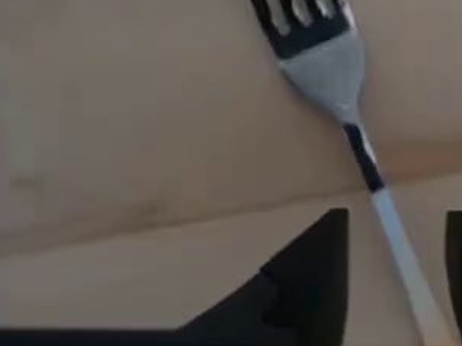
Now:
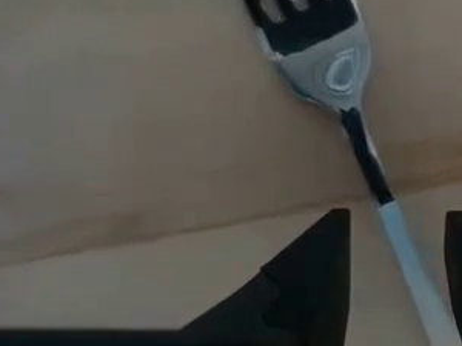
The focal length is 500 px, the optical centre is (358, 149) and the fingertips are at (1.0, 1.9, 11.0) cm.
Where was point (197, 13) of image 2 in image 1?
[213, 22]
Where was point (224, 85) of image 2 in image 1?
[234, 87]
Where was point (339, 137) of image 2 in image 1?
[337, 136]
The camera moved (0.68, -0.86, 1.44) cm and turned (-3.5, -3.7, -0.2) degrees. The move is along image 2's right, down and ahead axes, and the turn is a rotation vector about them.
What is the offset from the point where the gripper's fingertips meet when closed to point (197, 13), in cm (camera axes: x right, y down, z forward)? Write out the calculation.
In image 1: (213, 22)
Lens distortion: small
With the camera's turn undone = (213, 22) rotated by (3.5, 3.7, 0.2) degrees = (246, -9)
Parallax in x = 246 − 197 = 49 px
Pixels from centre = 246 − 358 = -112 px
Depth = (focal length × move right − pixels from centre × move ahead) / parallax = (500 × 0.68 − (-112) × 1.44) / 49 = (340 − (-161.28)) / 49 = 501.28 / 49 = 10.2 cm
Right of the camera = (x − centre x) × depth / focal length = (197 − 358) × 10.2 / 500 = -3.3 cm
Down from the camera = (y − centre y) × depth / focal length = (13 − 149) × 10.2 / 500 = -2.8 cm
Offset = (right, down, depth) − fingertips = (-3.3, -2.8, 10.2) − (1.0, 1.9, 11.0) = (-4.3, -4.7, -0.8) cm
Would closing now pinch that exact spot? no
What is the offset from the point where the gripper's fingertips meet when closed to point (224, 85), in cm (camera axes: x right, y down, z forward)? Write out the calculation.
In image 1: (234, 87)
Lens distortion: small
With the camera's turn undone = (234, 87) rotated by (3.5, 3.7, 0.2) degrees = (267, 56)
Parallax in x = 267 − 224 = 43 px
Pixels from centre = 267 − 358 = -91 px
Depth = (focal length × move right − pixels from centre × move ahead) / parallax = (500 × 0.68 − (-91) × 1.44) / 43 = (340 − (-131.04)) / 43 = 471.04 / 43 = 11.0 cm
Right of the camera = (x − centre x) × depth / focal length = (224 − 358) × 11.0 / 500 = -2.9 cm
Down from the camera = (y − centre y) × depth / focal length = (85 − 149) × 11.0 / 500 = -1.4 cm
Offset = (right, down, depth) − fingertips = (-2.9, -1.4, 11.0) − (1.0, 1.9, 11.0) = (-3.9, -3.3, 0.0) cm
Would closing now pinch that exact spot? no
